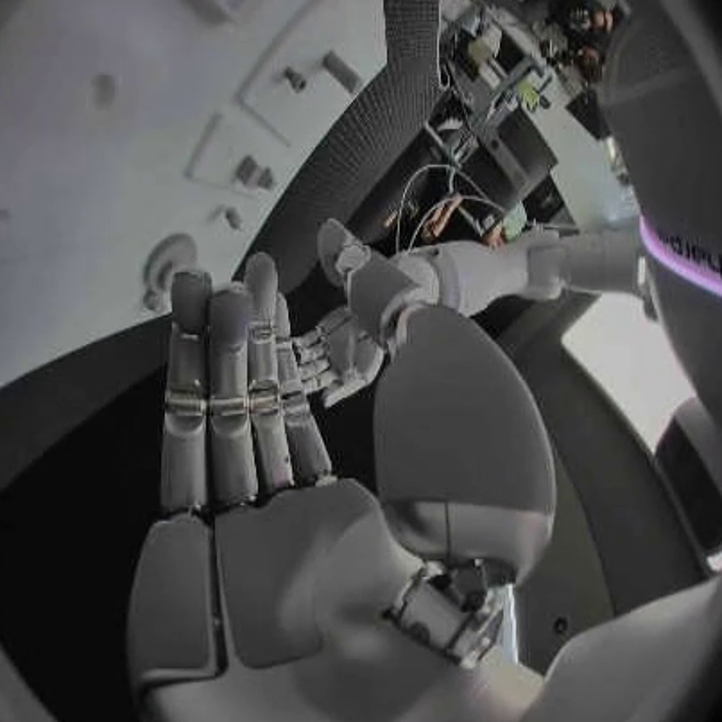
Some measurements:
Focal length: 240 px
### Order pixel (387, 138) and pixel (219, 158) by distance to the camera: which is closest?
pixel (219, 158)

### From where this photo was taken, how far away is pixel (303, 214) (millimetres)?
around 420 mm

### Say the depth of pixel (181, 257). Answer in millimetres.
around 187 mm

### I'd like the distance from the camera to pixel (350, 201). Answer in millimetres.
around 588 mm

